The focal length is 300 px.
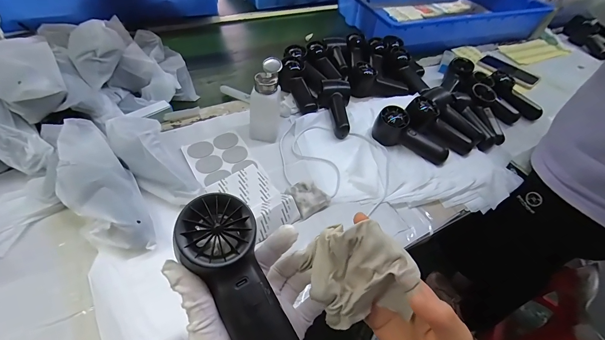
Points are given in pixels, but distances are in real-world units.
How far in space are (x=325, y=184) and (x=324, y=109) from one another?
207 mm

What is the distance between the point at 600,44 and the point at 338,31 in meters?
1.20

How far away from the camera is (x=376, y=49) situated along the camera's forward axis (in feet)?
2.72

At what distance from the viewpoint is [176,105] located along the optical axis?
2.155 feet

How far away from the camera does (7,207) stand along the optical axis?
16.94 inches

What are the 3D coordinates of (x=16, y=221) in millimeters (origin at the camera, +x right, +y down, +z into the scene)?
(-402, 73, 417)

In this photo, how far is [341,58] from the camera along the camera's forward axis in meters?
0.80

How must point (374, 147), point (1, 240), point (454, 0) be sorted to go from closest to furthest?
point (1, 240) → point (374, 147) → point (454, 0)

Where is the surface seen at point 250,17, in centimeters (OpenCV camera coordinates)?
(-18.6, -54.2, 105.6)

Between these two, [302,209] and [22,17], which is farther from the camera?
[22,17]

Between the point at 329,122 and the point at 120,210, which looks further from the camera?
the point at 329,122

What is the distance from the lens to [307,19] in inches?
47.82

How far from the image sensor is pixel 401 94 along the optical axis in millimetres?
738

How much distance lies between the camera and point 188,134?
1.914ft

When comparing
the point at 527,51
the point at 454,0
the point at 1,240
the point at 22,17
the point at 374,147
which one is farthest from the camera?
the point at 454,0

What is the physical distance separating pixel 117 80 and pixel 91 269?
1.268 feet

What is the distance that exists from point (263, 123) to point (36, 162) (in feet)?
1.19

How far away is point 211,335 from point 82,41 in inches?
22.15

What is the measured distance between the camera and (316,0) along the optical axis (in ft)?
4.07

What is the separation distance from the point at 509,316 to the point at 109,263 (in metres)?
1.19

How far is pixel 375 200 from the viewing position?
518 mm

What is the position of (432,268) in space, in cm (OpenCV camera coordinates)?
(53.5, 40.6, 121.9)

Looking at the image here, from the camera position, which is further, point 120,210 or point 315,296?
point 120,210
